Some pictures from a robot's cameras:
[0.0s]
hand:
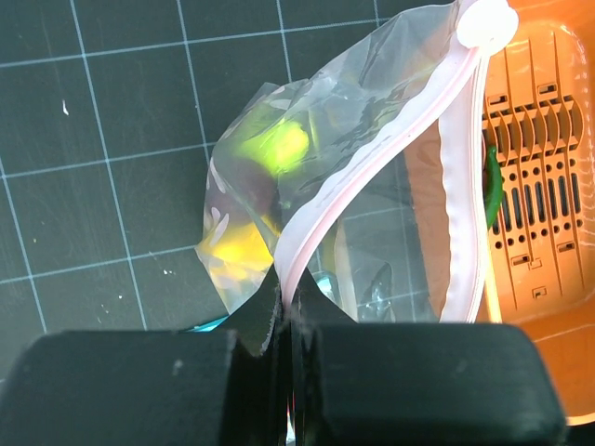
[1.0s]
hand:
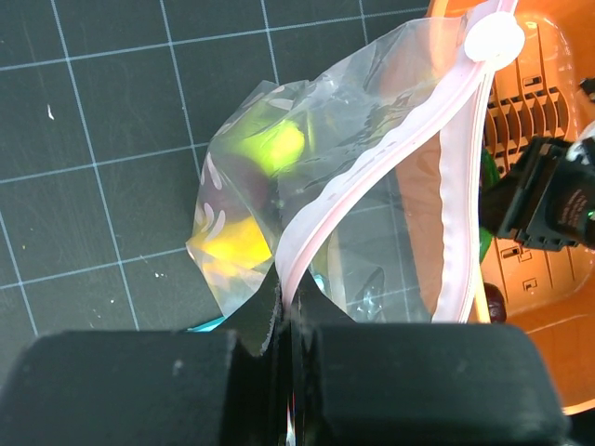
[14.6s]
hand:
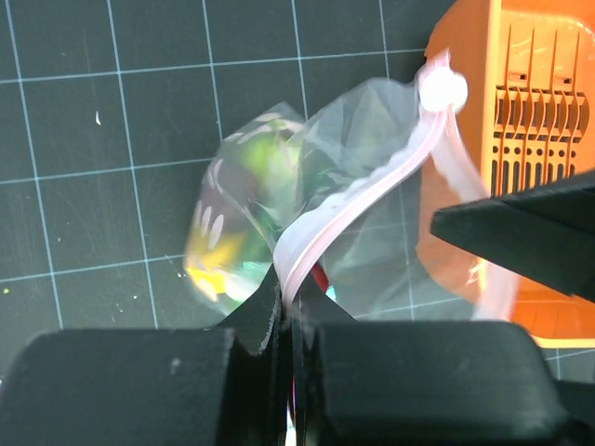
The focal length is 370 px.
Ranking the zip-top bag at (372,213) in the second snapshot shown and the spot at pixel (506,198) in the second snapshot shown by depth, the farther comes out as the spot at pixel (506,198) in the second snapshot shown.
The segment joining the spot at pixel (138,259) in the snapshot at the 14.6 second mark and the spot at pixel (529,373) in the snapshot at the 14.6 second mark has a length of 440 millimeters.
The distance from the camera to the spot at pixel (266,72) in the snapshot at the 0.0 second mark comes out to 396 millimeters.
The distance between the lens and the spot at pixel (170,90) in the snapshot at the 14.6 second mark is 416 millimeters.
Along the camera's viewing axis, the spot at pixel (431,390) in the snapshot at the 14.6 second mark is 31 millimeters out.
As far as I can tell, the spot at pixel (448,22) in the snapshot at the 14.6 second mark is 372 millimeters from the camera.
